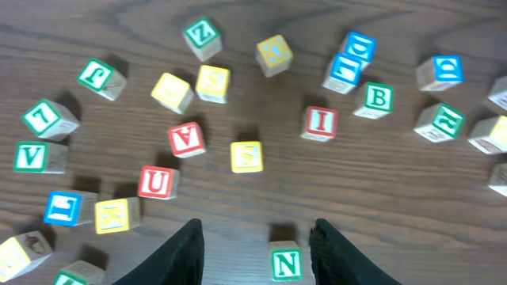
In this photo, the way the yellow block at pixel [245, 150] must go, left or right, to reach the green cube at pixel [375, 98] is right.
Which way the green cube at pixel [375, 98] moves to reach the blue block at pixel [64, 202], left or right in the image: left.
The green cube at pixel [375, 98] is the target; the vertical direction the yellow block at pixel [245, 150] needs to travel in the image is up.
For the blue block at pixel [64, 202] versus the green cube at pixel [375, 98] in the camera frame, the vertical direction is down.
